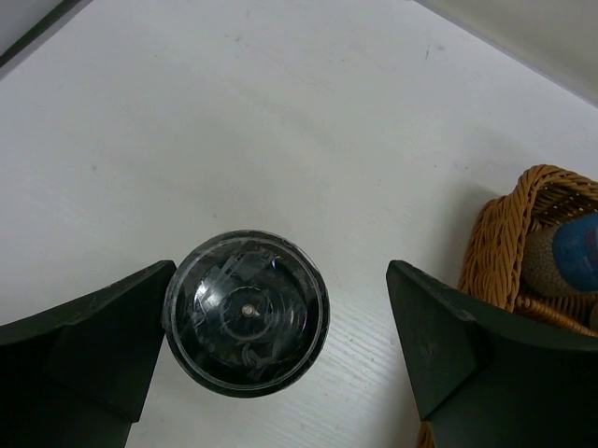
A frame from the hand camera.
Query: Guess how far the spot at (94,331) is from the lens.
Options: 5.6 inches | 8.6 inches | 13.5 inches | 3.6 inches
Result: 3.6 inches
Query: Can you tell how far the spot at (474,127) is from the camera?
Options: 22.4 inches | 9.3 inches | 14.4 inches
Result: 14.4 inches
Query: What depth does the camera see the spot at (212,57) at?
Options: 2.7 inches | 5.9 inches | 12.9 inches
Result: 12.9 inches
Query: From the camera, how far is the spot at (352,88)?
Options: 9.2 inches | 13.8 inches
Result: 13.8 inches
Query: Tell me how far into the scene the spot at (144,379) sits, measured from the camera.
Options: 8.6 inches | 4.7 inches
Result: 4.7 inches
